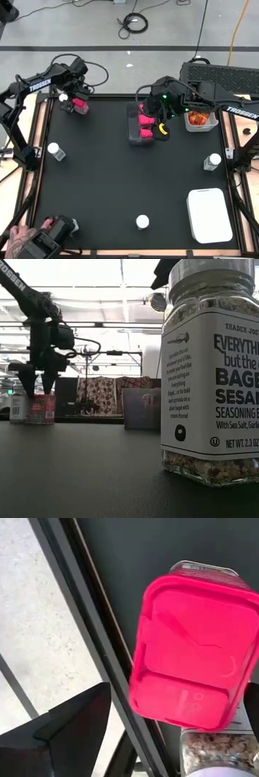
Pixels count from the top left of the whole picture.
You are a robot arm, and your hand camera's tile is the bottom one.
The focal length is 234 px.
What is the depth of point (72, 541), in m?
0.147
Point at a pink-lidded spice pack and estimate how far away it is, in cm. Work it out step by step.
Position in the image: (198, 655)
Edge pixels: (137, 634), (257, 658)
Size in the image = sqrt((257 - 137)^2 + (658 - 634)^2) = 122 px
Real size ≈ 4.4 cm
Distance from the camera = focal length * real size / size in the image = 234 * 4.4 / 122 = 8.4 cm
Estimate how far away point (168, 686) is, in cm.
9.2
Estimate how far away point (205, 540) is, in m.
0.144
